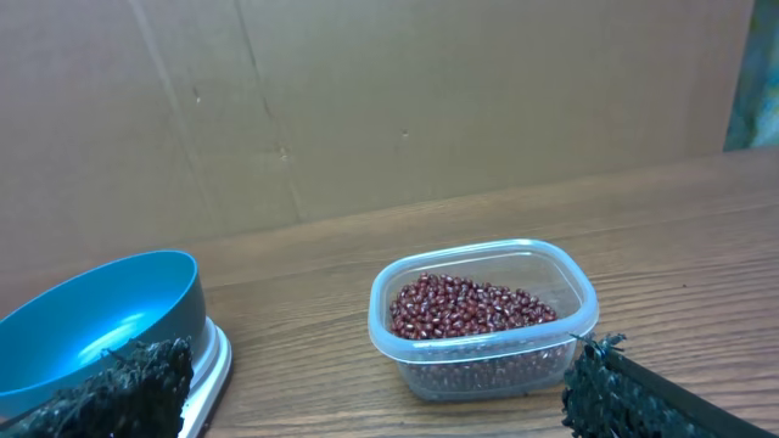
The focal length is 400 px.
Query: Would a gripper starting at the right edge of the image have more or less risk of hitting the bowl seen at (99, 323) than one at the left edge?
Result: less
Query: If the camera swivels sideways, in which direction, left or right, does the bowl seen at (99, 323) get centred before it is lost?
Result: left
